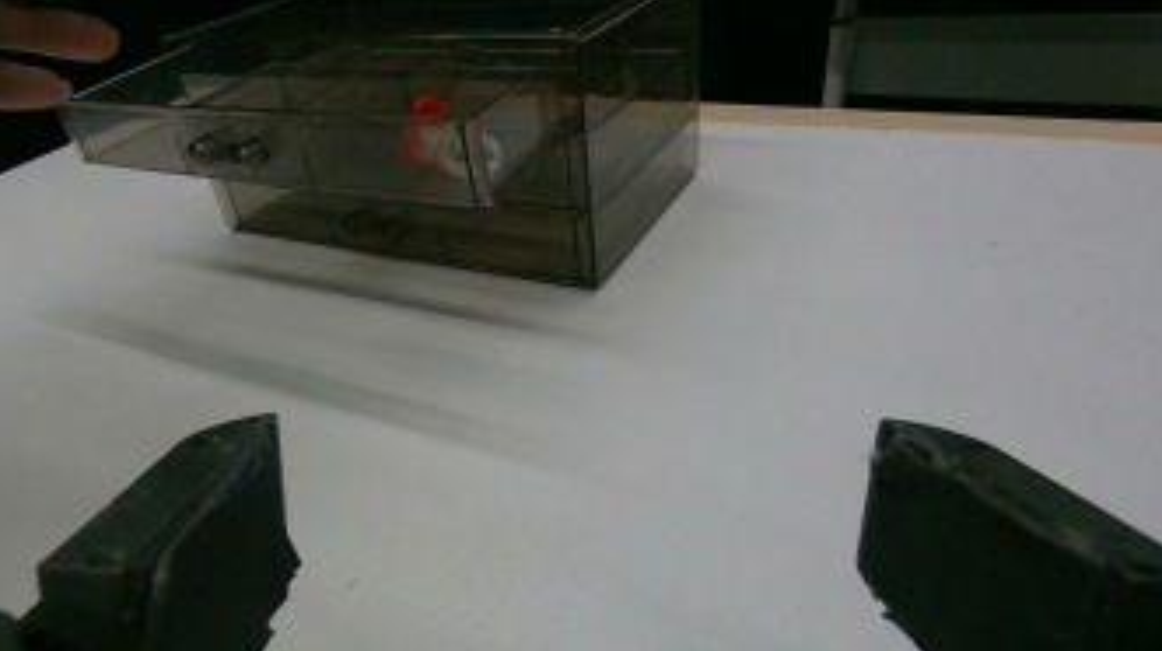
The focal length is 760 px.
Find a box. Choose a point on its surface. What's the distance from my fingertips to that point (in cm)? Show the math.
Where the fingertips would meet: pixel (566, 453), depth: about 11.2 cm
Box: pixel (453, 127), depth: about 24.3 cm
Ahead = object depth - fingertip depth = 24.3 - 11.2 = 13.1 cm
Right of the fingertips: about -2.6 cm
Down from the fingertips: about -9.6 cm
Straight-line distance = sqrt(ahead^2 + right^2 + down^2) = sqrt(13.1^2 + (-2.6)^2 + (-9.6)^2) = 16.4 cm
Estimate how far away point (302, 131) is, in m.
0.276
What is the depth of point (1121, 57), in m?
1.294
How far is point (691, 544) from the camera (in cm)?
22.0
